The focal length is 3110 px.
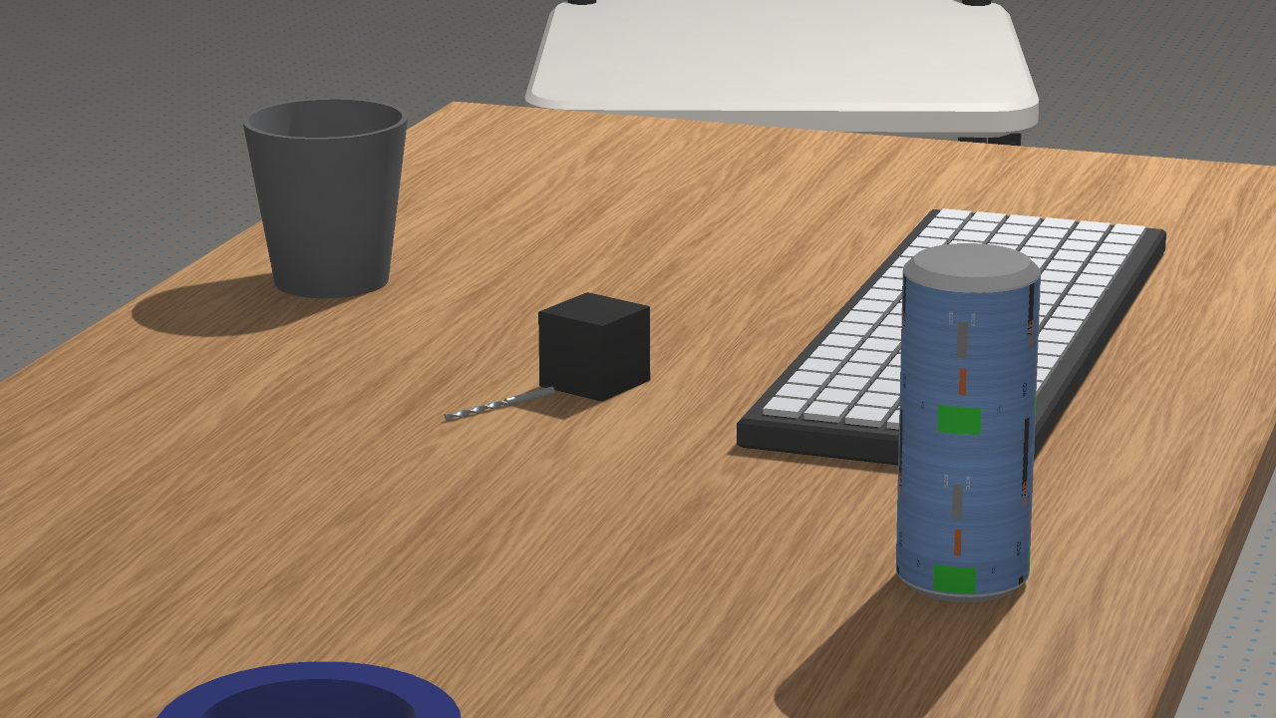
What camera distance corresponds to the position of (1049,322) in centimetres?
150.3

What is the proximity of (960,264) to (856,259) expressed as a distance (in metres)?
0.466

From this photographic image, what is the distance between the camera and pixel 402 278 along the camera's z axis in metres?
1.634

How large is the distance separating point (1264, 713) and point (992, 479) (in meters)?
1.424

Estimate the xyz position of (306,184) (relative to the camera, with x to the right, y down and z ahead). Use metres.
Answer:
(-0.168, -0.088, 1.573)

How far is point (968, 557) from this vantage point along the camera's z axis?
121.3 centimetres

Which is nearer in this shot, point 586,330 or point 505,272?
point 586,330

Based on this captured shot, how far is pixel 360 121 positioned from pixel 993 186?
1.268 feet

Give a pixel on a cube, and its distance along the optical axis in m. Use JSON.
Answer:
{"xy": [594, 346], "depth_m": 1.442}

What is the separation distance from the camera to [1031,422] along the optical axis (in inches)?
47.66

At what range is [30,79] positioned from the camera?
466.8 cm

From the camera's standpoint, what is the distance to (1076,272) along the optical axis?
1582 millimetres

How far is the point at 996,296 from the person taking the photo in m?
1.180

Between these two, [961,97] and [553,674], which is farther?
[961,97]

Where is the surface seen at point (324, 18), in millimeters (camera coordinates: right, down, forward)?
(-510, -553, 5054)

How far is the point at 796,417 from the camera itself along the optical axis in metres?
1.386

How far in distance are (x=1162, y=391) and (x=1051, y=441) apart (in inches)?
3.55
